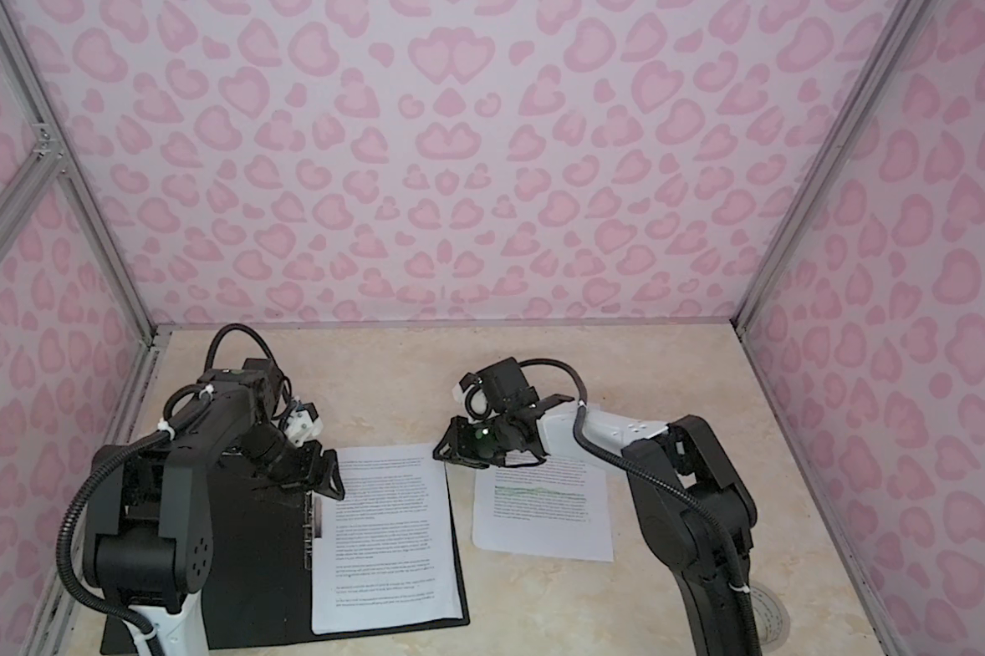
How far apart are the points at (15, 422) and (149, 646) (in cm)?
48.8
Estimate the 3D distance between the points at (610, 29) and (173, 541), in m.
0.856
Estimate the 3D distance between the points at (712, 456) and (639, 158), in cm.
58.9
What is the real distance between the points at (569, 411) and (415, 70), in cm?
53.7
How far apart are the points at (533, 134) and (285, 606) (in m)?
0.797
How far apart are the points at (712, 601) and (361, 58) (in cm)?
81.1
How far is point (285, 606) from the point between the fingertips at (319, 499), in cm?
15.5
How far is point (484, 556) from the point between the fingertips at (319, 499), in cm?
26.1
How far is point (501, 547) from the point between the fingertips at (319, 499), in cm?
28.1
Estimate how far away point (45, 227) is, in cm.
95.0
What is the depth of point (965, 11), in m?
0.769
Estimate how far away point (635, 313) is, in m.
1.262
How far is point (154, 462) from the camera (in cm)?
55.8
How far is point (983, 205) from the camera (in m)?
0.761
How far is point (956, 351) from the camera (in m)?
0.810
